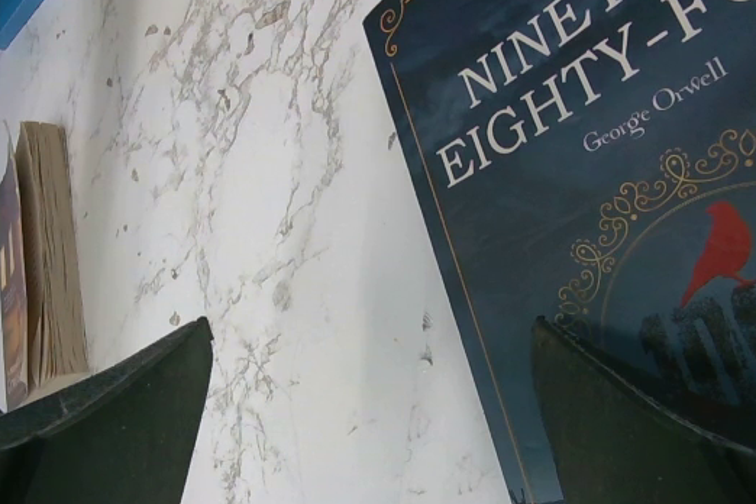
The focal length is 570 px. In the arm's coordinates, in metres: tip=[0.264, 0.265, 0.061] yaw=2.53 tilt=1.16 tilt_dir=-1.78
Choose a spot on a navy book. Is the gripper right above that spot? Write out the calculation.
Navy book: at (614, 83)
Spot straight below the gripper: (450, 336)
Gap right in the image ≈ 0.056 m
Gap up in the image ≈ 0.064 m
Image right, in the arm's axes = (cos(yaw), sin(yaw)) = (cos(2.53), sin(2.53)) = (-0.819, 0.574)
Image up, in the arm's axes = (-sin(yaw), cos(yaw)) = (-0.574, -0.819)
Move = gap right * image right + gap up * image up = 0.056 * (-0.819, 0.574) + 0.064 * (-0.574, -0.819) = (-0.083, -0.020) m
Target = tip + move = (0.264, 0.265) + (-0.083, -0.020) = (0.181, 0.245) m
Length of the move = sqrt((-0.083)^2 + (-0.020)^2) = 0.085 m
Lined up (within 0.02 m)? 0.085 >= 0.02, so no
